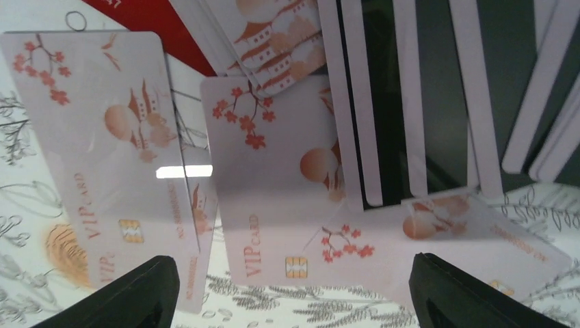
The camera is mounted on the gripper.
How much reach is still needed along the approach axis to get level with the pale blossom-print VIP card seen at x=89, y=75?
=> Approximately 1 inch.
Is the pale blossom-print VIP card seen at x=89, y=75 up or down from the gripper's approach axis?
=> The gripper should go up.
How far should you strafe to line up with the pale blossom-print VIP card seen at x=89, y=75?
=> Close to 3 inches left.
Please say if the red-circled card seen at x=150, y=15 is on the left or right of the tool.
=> Easy: left.
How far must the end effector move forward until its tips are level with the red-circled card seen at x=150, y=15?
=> About 1 inch.
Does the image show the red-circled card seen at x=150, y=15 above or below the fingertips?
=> In the image, the red-circled card seen at x=150, y=15 is above the fingertips.
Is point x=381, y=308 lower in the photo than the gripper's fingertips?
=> Yes.
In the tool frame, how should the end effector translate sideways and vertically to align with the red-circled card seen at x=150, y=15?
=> You'd move 2 inches left and 3 inches up.
